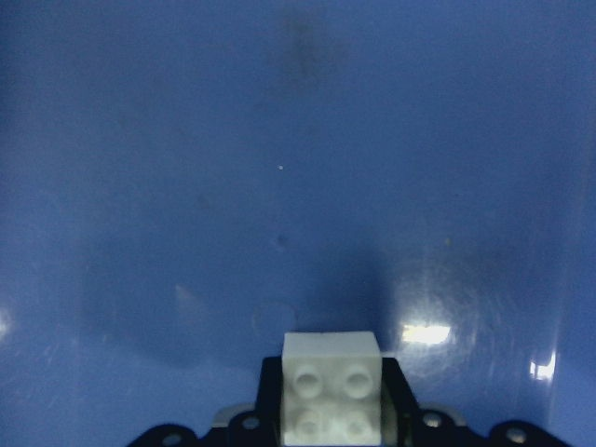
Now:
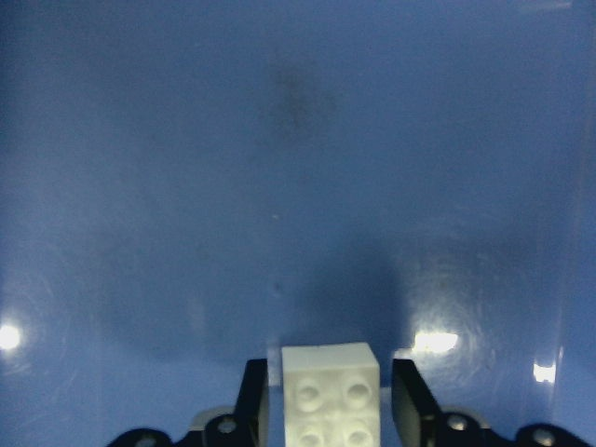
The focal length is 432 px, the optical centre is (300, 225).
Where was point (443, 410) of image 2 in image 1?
on the gripper
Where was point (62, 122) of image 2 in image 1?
[62, 71]
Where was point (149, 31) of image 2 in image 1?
out of view
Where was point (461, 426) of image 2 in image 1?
on the gripper
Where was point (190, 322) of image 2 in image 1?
[190, 282]
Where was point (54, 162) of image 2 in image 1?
[52, 113]
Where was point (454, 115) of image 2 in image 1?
[461, 77]
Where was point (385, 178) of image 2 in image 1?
[390, 138]
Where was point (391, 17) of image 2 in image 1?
out of view
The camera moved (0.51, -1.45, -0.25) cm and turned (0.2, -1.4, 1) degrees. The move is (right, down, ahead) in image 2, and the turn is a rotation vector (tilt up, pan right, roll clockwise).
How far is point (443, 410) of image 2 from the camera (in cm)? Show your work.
Match in image 1: it moves with the camera, so can't triangulate
Estimated depth: about 12.1 cm
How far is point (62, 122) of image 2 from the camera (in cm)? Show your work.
Match in image 1: (62, 71)
Lens distortion: small
Corrected for the turn = (62, 71) rotated by (-0.2, 1.4, -1) degrees = (73, 79)
Shift in y = 79 - 122 = -43 px
Pixels from centre = 79 - 225 = -146 px
Depth = (focal length * move down - pixels from centre * move ahead) / shift = (432 * (-1.45) - (-146) * (-0.25)) / (-43) = (-626.4 - 36.5) / (-43) = -662.9 / (-43) = 15.4 cm
